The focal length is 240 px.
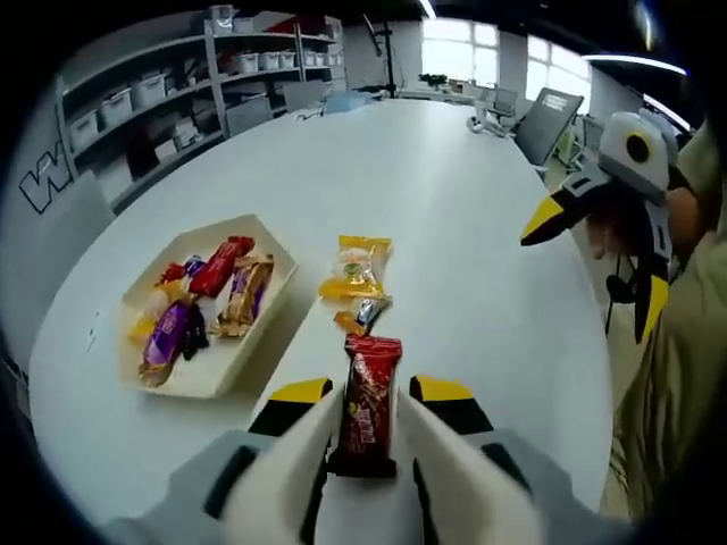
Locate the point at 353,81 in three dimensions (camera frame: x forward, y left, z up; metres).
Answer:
(3.353, 0.266, 3.529)

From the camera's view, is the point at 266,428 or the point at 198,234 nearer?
the point at 266,428

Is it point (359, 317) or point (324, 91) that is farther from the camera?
point (324, 91)

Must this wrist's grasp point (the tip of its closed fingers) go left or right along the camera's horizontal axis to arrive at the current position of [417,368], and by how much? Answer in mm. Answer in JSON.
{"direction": "right", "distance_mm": 35}

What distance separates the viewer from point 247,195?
34.5 cm

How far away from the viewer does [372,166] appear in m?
0.378

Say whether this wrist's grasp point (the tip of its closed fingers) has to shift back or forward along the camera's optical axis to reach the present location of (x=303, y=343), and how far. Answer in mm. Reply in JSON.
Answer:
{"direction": "forward", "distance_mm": 39}

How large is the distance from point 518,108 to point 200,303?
18.254ft

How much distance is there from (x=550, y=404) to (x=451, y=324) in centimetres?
10.1

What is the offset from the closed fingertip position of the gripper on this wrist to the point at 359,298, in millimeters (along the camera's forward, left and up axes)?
(50, 4, 33)

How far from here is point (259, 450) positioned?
0.158ft

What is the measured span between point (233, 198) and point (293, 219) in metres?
0.166

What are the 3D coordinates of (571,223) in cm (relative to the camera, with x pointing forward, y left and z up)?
(14.2, -16.8, 4.2)

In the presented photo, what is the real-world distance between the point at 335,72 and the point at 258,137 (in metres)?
3.818

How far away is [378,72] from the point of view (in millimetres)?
3164

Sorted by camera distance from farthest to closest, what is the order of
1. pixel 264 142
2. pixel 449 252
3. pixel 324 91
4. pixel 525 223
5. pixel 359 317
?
pixel 324 91, pixel 264 142, pixel 525 223, pixel 449 252, pixel 359 317

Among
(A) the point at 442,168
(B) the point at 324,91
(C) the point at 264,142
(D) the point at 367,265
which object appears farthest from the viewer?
(B) the point at 324,91

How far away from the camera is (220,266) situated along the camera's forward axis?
19.6 cm

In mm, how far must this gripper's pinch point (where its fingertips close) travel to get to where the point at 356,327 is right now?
41

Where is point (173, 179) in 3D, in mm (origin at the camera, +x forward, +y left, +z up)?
(555, 650, 312)

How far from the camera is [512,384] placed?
0.421 feet

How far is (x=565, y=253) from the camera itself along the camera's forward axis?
0.209 meters

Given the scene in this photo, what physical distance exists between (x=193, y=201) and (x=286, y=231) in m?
0.296

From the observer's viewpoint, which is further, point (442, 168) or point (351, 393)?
point (442, 168)

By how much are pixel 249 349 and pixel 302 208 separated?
0.206 metres

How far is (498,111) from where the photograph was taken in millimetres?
3085

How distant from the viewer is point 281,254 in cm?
18.9
